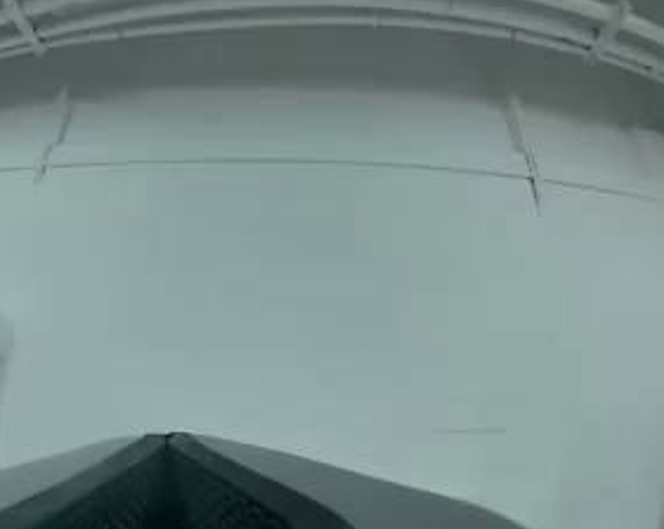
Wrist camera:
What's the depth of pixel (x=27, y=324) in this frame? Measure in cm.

About 109.4 cm.

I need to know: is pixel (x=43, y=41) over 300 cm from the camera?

No.

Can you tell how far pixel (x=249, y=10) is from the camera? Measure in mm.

About 1362 mm.

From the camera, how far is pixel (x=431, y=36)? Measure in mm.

About 1914 mm.

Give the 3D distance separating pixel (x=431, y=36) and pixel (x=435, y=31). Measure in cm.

About 6.6 cm.

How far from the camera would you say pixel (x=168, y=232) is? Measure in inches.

About 52.2 in.

